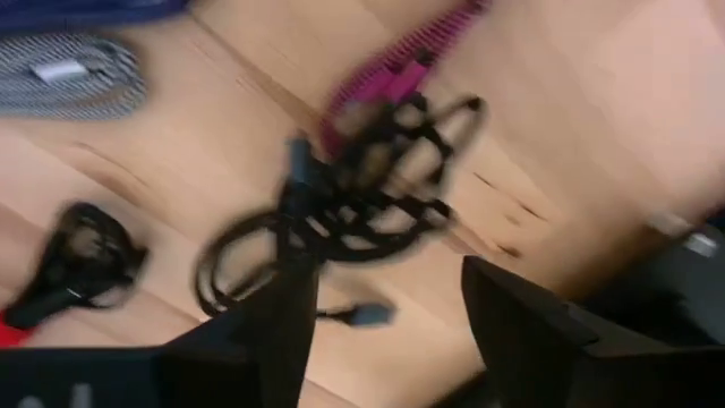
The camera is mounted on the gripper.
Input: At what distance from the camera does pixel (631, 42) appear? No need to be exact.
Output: 15 centimeters.
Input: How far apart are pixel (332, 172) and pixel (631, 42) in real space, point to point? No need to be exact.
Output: 14 centimeters.
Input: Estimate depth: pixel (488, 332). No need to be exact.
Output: 9 centimeters.
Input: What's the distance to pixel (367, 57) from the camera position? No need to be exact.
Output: 15 centimeters.
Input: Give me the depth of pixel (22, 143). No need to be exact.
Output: 16 centimeters.
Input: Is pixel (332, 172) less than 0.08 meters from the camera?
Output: No.
